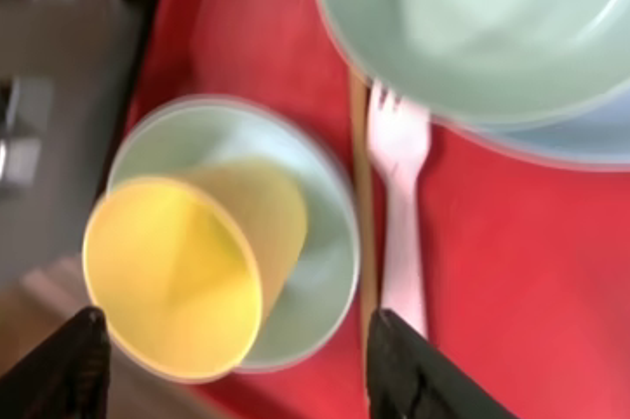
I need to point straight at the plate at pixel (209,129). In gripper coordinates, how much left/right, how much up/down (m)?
Left by 0.012m, down by 0.031m
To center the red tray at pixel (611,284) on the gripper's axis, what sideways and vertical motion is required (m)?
Right by 0.148m, down by 0.077m
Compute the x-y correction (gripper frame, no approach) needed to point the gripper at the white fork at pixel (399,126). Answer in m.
Right by 0.068m, down by 0.027m
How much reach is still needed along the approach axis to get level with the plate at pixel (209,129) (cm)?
15.0cm
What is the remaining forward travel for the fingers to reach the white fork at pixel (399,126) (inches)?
5.7in
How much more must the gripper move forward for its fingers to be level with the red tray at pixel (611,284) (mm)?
105mm
